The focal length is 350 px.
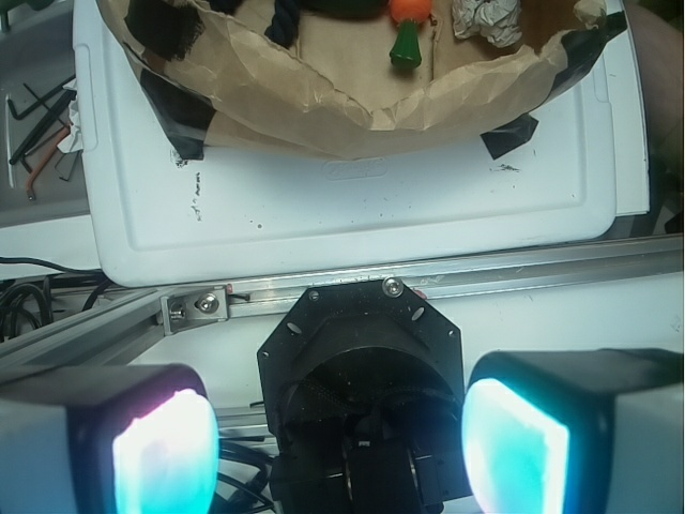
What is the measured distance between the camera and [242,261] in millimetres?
259

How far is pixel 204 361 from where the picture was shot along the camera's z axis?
0.259 meters

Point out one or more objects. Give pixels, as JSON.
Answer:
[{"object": "white board", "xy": [353, 202]}, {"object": "aluminium rail", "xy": [503, 277]}]

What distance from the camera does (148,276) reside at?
0.258m

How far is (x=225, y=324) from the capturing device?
26.1 cm

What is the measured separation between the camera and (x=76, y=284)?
261 mm

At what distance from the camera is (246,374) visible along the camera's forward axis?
0.850ft

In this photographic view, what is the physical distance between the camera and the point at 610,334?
0.260 metres

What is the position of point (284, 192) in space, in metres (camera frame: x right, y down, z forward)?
(-0.030, -0.052, 0.261)

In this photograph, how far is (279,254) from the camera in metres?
0.259
